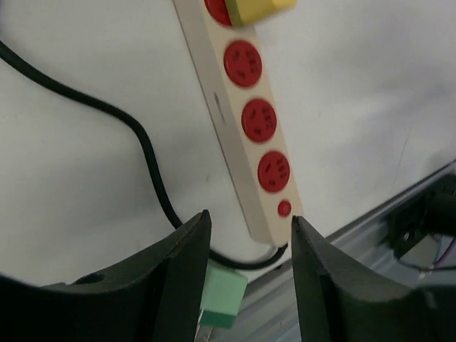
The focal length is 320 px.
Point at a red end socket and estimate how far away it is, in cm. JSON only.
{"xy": [274, 166], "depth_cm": 27.4}
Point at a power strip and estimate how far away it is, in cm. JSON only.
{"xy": [225, 52], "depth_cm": 23.3}
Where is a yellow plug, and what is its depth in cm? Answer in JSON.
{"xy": [250, 1], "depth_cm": 21.1}
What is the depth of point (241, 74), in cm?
24.3
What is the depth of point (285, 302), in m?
0.342
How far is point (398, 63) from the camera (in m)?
0.425
